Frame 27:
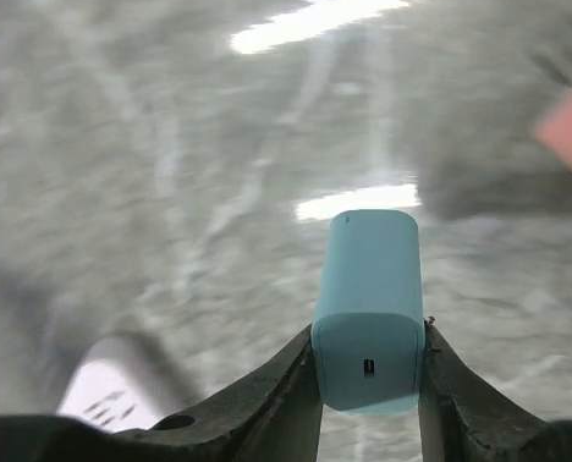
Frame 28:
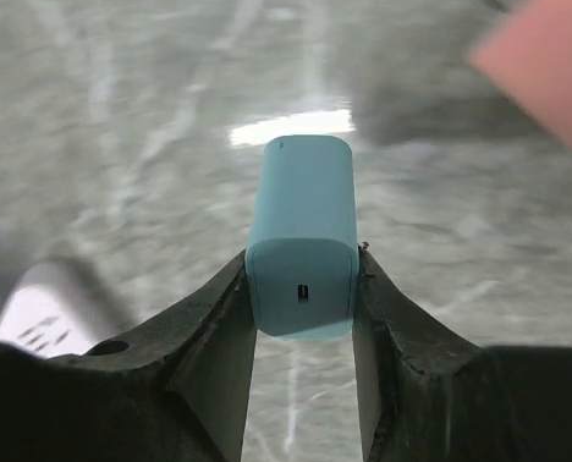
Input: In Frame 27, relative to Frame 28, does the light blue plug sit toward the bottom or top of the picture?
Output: bottom
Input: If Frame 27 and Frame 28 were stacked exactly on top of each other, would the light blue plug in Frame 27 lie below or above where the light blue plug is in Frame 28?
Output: below
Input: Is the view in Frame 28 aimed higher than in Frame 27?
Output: no
